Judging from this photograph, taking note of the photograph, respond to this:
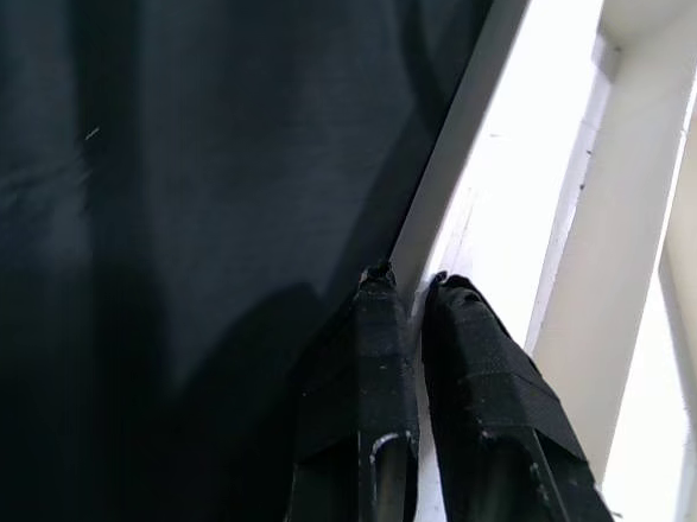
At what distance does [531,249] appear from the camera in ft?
0.462

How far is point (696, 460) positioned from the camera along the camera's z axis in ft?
0.578

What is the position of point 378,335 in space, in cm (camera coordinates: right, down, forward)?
(0.5, 1.1, 7.3)

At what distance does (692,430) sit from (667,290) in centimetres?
5.3

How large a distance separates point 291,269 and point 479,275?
0.149 ft

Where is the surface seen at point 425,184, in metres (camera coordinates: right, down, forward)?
(0.020, -0.020, 0.125)

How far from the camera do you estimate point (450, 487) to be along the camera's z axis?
0.231 ft

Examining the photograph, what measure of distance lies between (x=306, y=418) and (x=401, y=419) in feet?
0.043

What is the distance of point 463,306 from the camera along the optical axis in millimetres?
81

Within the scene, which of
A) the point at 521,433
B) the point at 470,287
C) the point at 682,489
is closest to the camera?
the point at 521,433

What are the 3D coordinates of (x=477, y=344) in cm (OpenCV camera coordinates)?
(2.0, 1.3, 7.3)

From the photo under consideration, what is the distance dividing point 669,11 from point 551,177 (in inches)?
3.56

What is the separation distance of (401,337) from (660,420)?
15.4 centimetres

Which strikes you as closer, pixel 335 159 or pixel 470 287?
pixel 470 287

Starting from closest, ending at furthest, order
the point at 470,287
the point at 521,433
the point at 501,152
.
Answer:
the point at 521,433 < the point at 470,287 < the point at 501,152

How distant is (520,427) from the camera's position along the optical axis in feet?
0.197

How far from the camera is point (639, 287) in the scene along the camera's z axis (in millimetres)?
125

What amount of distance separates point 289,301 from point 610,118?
0.478ft

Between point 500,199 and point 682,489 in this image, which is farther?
point 682,489

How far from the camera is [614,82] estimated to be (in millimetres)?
187

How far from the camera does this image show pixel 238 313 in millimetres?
109

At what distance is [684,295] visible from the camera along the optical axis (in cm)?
18.4

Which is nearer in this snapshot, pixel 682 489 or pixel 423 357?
pixel 423 357
